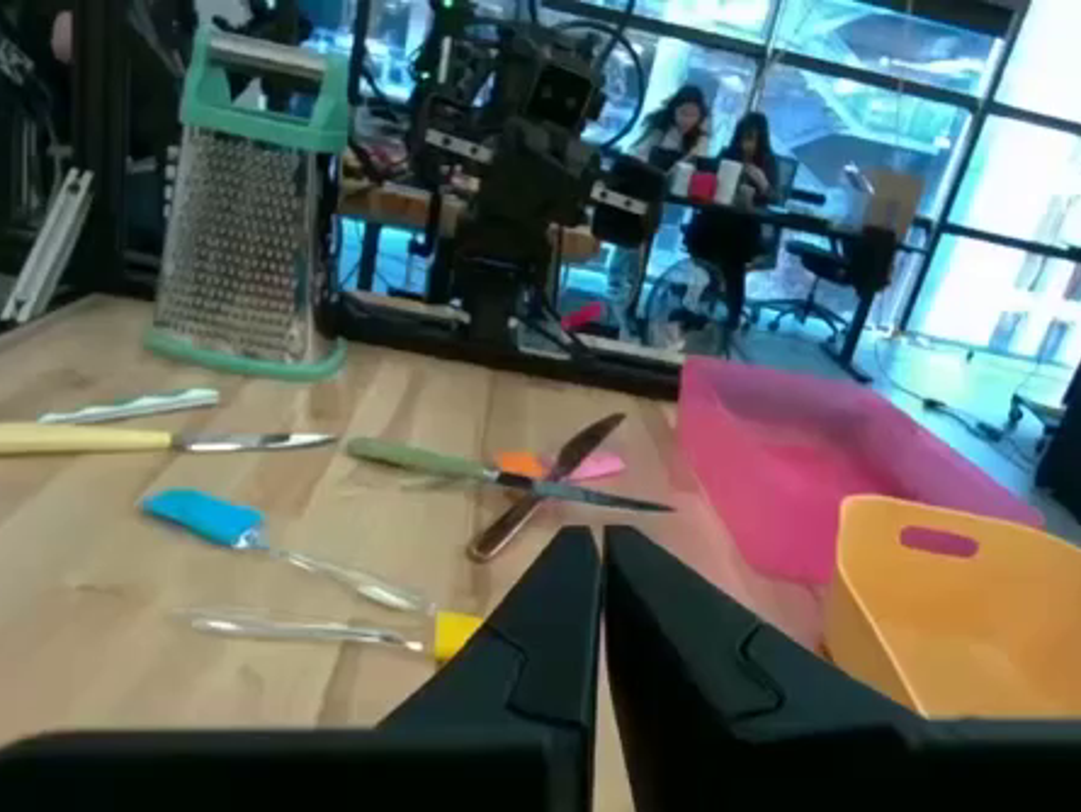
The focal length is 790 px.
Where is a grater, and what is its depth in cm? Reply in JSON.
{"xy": [241, 275], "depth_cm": 61.2}
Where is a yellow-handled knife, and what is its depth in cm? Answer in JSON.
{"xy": [10, 438], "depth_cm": 43.8}
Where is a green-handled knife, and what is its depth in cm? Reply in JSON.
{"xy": [365, 448], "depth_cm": 53.4}
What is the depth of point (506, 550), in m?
0.460
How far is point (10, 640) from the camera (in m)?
0.315
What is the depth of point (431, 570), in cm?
42.5
